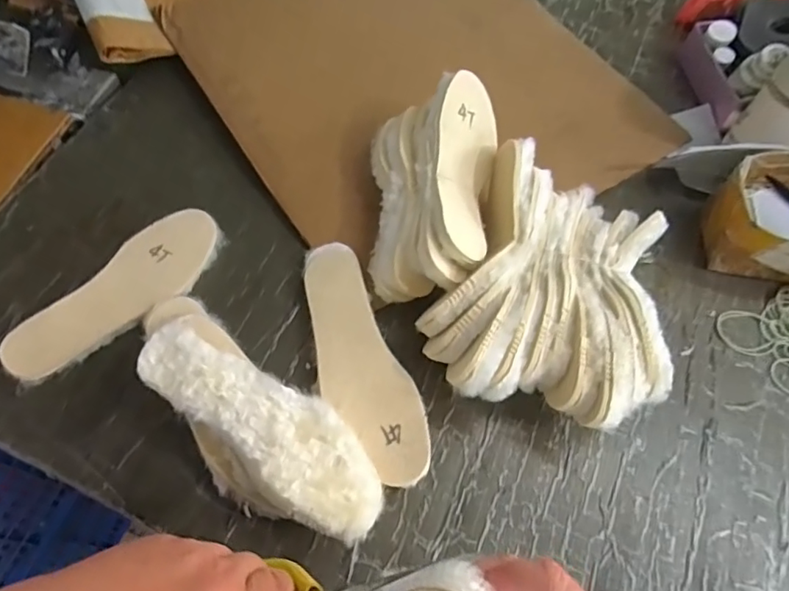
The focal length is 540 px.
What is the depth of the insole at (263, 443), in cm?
49.6
